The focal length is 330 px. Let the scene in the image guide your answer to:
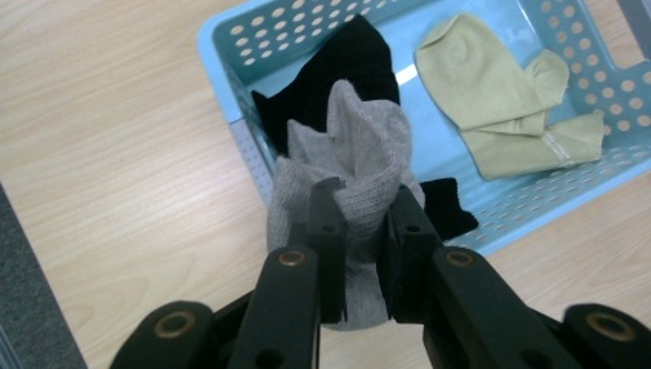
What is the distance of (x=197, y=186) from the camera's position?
28.1cm

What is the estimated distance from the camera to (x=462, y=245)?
0.230 metres

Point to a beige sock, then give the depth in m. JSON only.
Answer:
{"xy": [498, 88], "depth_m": 0.291}

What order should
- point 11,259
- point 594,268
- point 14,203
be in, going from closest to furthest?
point 14,203
point 594,268
point 11,259

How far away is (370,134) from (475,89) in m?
0.232

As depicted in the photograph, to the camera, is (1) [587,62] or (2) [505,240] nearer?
(2) [505,240]

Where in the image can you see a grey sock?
(353, 154)

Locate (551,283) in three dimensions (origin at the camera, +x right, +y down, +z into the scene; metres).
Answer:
(0.207, 0.090, 0.302)

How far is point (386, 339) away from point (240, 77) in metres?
0.255

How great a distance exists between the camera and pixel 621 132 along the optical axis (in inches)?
10.89

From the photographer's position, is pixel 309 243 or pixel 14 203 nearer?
pixel 309 243

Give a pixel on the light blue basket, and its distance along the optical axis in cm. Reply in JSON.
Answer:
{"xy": [231, 46], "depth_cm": 23.4}

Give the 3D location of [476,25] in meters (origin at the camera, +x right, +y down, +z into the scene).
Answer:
(0.134, -0.141, 0.293)

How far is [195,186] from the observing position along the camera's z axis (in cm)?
28.1

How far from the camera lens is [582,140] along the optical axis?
278 millimetres

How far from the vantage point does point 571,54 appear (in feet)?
0.944

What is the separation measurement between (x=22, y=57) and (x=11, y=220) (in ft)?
2.782

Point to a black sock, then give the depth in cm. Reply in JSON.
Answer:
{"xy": [337, 60], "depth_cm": 27.5}

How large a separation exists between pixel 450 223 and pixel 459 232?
0.046 feet

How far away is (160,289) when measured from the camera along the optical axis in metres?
0.276

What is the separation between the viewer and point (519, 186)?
29.5cm
